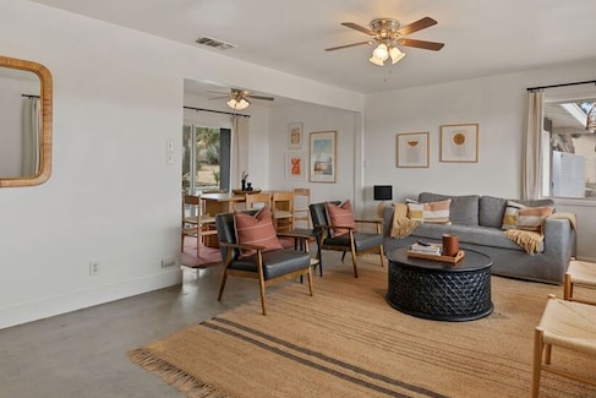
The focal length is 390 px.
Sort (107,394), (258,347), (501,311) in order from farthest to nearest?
(501,311) → (258,347) → (107,394)

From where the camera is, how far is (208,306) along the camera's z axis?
3673mm

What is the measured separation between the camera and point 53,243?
3.58m

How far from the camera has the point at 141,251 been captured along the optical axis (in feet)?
13.6

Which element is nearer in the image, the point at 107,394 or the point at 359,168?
the point at 107,394

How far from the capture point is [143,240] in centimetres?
415

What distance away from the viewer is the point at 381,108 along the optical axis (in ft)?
22.0

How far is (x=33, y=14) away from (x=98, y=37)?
0.49 meters

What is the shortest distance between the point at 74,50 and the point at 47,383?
270cm

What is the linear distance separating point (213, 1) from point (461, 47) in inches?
105

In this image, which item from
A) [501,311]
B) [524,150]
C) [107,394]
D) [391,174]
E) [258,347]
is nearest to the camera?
[107,394]

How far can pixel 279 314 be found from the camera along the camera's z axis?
3415 millimetres

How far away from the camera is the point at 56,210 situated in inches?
141

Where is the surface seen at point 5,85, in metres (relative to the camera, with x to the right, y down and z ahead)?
(-2.34, -0.92, 3.33)

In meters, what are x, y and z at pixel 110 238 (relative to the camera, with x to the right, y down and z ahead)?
(-1.76, 0.36, 3.91)

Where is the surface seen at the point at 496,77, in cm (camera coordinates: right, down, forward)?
(289, -177, 535)

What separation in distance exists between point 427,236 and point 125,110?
3873 mm

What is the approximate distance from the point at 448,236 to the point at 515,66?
297cm

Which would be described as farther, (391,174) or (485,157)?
(391,174)

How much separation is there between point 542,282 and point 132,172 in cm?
456

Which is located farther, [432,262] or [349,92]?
[349,92]

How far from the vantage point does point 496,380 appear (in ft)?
7.45

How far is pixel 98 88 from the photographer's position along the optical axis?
3755 mm
